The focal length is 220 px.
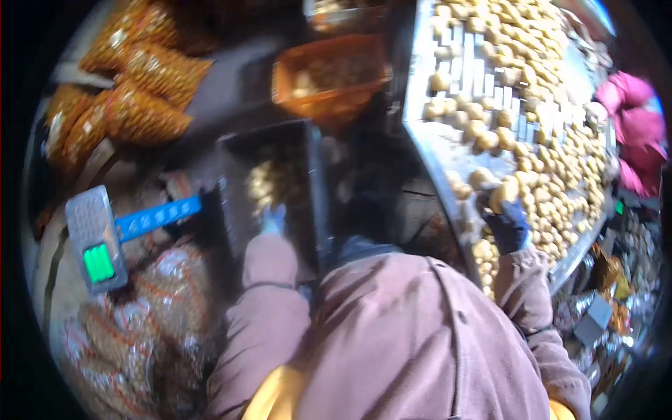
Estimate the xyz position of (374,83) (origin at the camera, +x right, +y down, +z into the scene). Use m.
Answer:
(0.073, -0.363, 0.511)

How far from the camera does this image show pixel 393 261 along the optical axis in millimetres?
330

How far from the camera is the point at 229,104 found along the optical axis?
907 mm

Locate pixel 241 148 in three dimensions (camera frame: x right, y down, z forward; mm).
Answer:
(-557, -346, 984)

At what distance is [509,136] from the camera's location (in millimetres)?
368

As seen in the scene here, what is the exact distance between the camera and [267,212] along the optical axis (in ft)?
1.920

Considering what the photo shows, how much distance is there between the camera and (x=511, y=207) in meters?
0.276

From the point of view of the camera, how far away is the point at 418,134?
1.283ft

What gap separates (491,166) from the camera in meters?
0.395

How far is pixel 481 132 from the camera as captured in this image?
1.214 feet

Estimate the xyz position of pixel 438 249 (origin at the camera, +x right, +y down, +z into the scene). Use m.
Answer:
(0.555, 0.213, 1.226)

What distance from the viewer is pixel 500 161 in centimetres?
38.8
